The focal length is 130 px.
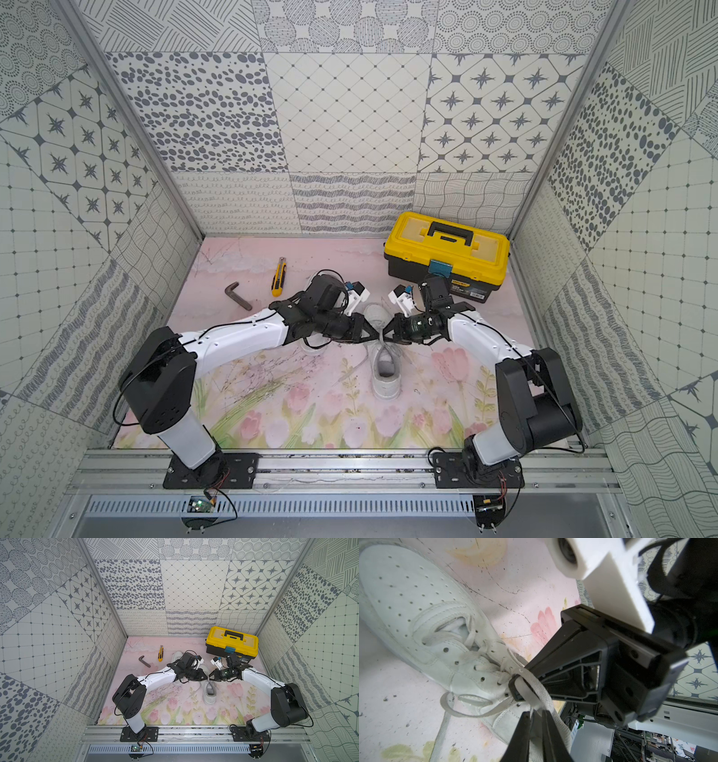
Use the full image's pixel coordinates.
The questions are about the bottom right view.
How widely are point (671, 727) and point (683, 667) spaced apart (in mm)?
294

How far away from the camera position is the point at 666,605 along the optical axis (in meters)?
0.119

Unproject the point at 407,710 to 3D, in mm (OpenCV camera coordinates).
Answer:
(-142, 66, 139)

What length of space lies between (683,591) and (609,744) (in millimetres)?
855

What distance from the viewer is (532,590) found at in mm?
291

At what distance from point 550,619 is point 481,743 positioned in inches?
11.28

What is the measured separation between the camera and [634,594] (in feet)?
0.239

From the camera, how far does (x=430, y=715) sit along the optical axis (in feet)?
0.505

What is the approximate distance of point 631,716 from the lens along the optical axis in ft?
0.311

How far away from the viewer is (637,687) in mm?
85

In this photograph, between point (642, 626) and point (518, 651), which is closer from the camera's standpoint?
point (642, 626)

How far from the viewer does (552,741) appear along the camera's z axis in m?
0.065

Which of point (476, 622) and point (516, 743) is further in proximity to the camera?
point (476, 622)

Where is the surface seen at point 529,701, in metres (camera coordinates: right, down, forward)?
(-0.005, 0.040, 0.099)

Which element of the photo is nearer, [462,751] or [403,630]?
[403,630]

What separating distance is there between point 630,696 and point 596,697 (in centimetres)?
2.7

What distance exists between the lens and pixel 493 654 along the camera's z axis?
130 millimetres

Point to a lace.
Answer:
[546,697]
